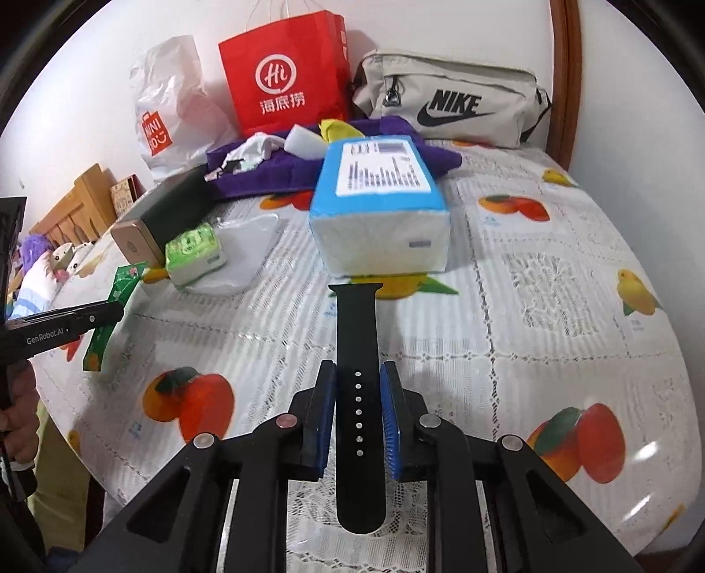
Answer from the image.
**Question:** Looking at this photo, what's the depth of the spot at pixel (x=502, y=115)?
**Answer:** around 34.5 centimetres

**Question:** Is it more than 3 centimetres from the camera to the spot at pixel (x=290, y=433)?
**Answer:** yes

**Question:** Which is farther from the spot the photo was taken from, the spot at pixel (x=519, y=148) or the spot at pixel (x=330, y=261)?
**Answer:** the spot at pixel (x=519, y=148)

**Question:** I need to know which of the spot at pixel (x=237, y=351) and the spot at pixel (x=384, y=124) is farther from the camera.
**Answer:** the spot at pixel (x=384, y=124)

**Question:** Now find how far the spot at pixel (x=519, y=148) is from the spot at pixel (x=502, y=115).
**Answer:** around 8.7 centimetres

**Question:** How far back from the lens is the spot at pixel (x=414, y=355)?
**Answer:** around 15.1 centimetres

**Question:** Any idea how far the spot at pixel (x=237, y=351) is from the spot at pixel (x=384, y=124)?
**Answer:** around 40.5 centimetres

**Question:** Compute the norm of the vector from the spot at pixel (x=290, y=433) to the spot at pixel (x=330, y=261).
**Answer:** around 13.3 centimetres

